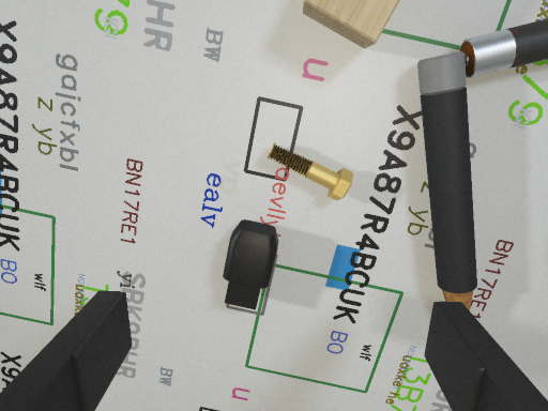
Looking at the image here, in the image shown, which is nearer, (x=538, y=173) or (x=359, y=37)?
(x=359, y=37)

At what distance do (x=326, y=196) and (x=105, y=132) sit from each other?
104mm

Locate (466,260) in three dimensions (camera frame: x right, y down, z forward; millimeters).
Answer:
(82, 23, 159)

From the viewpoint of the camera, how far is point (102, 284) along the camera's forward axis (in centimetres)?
19.4

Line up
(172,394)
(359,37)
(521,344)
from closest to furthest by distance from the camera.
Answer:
(359,37) < (521,344) < (172,394)

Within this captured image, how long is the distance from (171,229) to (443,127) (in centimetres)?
12.8

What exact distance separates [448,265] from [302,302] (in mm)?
71

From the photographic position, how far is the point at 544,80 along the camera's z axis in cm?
15.1

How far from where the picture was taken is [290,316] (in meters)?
0.192

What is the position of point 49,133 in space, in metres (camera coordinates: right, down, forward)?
(-0.102, -0.033, 0.170)

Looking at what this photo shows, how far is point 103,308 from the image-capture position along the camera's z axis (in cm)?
12.2

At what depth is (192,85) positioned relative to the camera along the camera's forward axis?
0.524 feet

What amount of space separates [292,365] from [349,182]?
10.8 cm

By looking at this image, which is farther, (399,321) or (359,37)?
(399,321)

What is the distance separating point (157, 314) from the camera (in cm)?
19.7

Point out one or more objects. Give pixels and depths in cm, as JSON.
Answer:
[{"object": "plug", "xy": [249, 262], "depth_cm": 16.6}, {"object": "marker", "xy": [450, 173], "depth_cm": 14.8}, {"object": "battery", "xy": [506, 48], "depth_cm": 13.5}, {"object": "bolt", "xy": [315, 171], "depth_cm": 15.8}]

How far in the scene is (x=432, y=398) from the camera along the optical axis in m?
0.203

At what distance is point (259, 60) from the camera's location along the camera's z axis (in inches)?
6.10
